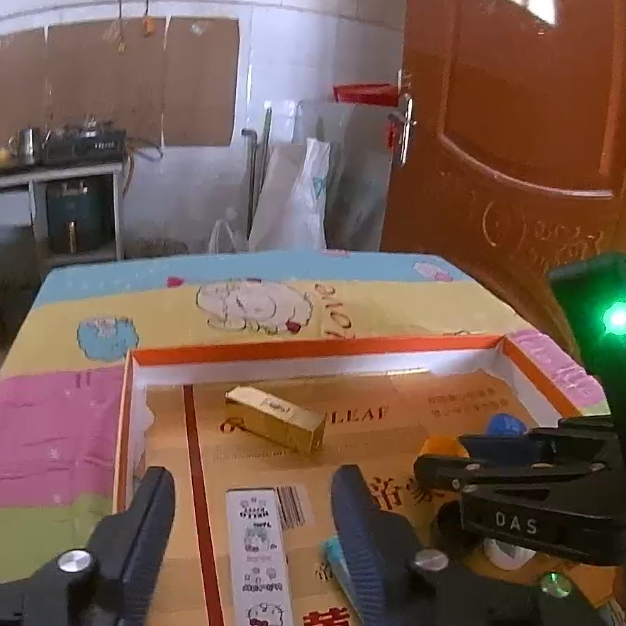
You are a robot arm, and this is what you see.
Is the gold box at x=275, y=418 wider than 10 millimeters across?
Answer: yep
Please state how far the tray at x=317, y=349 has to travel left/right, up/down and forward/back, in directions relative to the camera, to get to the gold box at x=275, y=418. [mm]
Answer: left 32 millimeters, then down 41 millimeters, then back 52 millimeters
